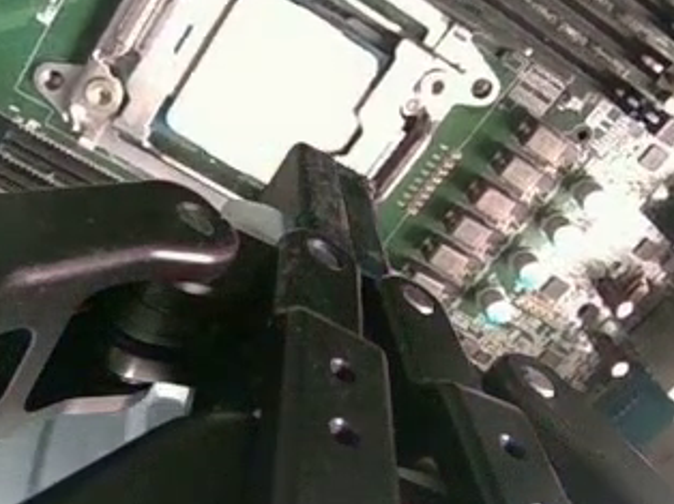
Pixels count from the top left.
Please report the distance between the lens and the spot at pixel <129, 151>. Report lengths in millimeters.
Approx. 222 mm
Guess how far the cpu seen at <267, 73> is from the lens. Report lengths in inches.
Approx. 8.2 in
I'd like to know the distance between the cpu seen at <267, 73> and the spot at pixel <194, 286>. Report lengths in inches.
Approx. 4.4 in
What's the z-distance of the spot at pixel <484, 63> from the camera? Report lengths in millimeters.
Approx. 222 mm
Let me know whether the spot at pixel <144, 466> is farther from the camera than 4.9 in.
No
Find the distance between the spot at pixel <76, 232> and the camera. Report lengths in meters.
Approx. 0.094 m
